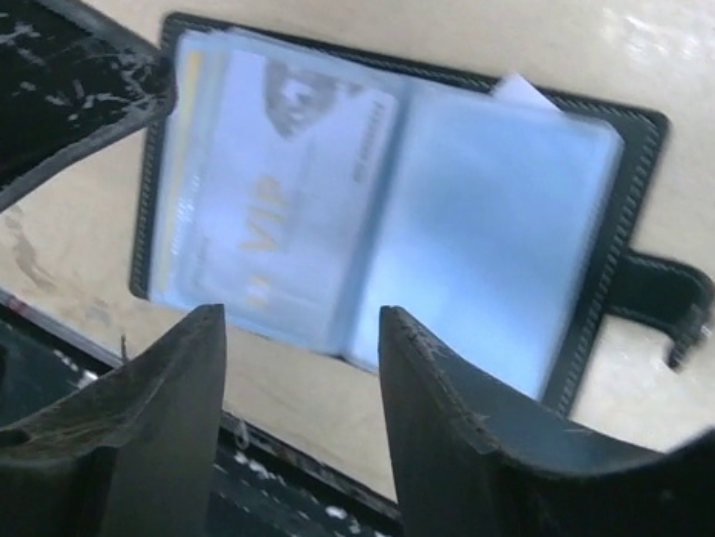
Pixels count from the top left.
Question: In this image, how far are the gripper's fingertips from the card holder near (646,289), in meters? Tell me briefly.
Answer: Around 0.111 m, I'd say.

